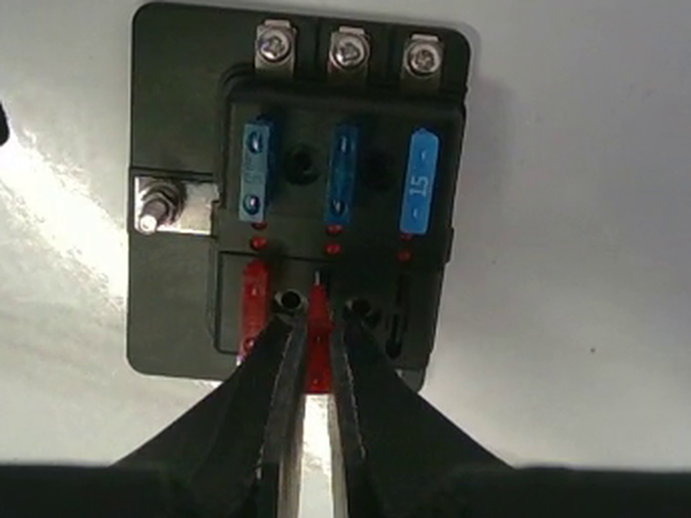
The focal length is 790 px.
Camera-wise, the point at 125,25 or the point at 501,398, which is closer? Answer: The point at 125,25.
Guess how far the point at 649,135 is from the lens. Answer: 17.2 centimetres.
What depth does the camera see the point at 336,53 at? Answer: 15.8 centimetres.
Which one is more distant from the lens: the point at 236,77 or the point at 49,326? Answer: The point at 49,326.
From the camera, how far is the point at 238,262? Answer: 16.5 centimetres.
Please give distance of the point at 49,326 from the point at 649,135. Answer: 14.5 centimetres.
